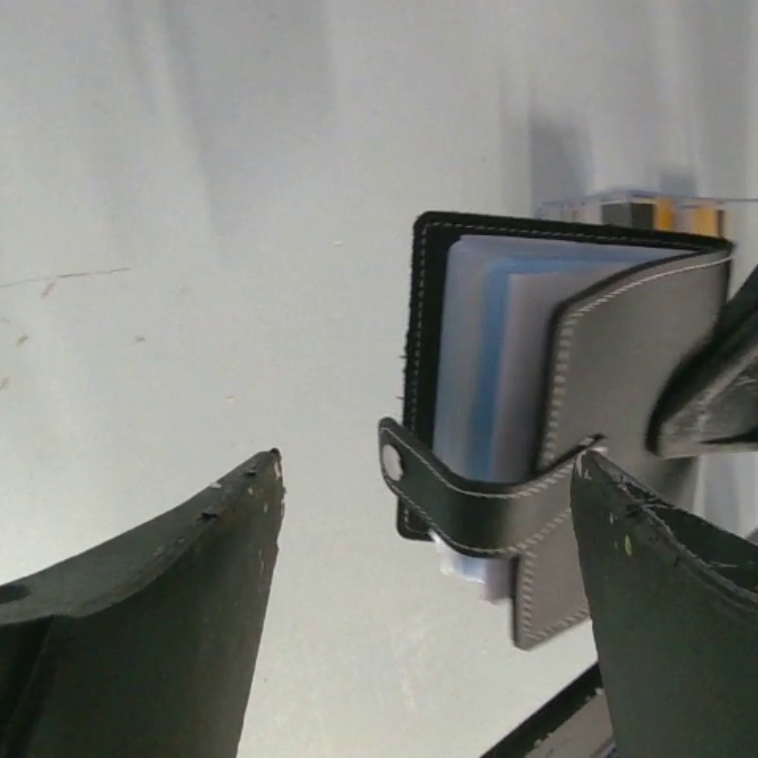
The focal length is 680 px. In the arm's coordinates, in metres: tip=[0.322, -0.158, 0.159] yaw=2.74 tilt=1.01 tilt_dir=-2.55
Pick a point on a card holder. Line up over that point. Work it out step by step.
Card holder: at (630, 327)
Where the gripper would land: (172, 405)
Offset right in the picture ≈ 0.050 m
Offset up in the picture ≈ 0.030 m
Picture right, in the arm's axes = (cos(yaw), sin(yaw)) = (cos(2.74), sin(2.74)) = (-0.920, 0.391)
Picture up, in the arm's axes = (-sin(yaw), cos(yaw)) = (-0.391, -0.920)
Move = offset right · picture right + offset up · picture up = 0.050 · (-0.920, 0.391) + 0.030 · (-0.391, -0.920) = (-0.058, -0.008) m
Goal = tip + move = (0.322, -0.158) + (-0.058, -0.008) = (0.264, -0.166) m
Distance to move = √((-0.058)² + (-0.008)²) = 0.059 m
Lined up before the move (within 0.02 m)? 0.059 ≥ 0.02, so no
